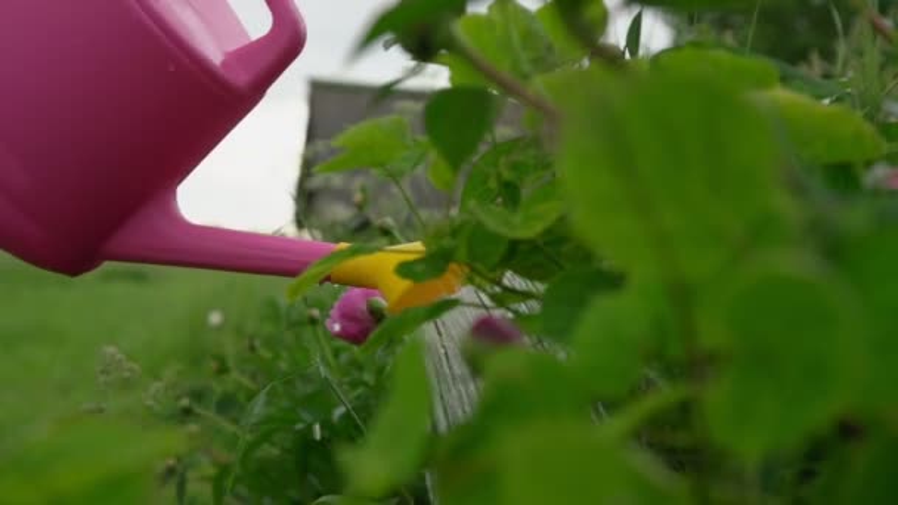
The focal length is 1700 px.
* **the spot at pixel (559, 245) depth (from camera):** 0.598 metres
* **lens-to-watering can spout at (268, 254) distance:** 1.031 metres
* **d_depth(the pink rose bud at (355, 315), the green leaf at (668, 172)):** 0.608 metres
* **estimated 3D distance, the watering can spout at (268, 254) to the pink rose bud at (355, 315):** 0.065 metres
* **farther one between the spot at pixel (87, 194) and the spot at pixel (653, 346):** the spot at pixel (87, 194)
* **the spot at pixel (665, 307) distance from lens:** 0.447 metres
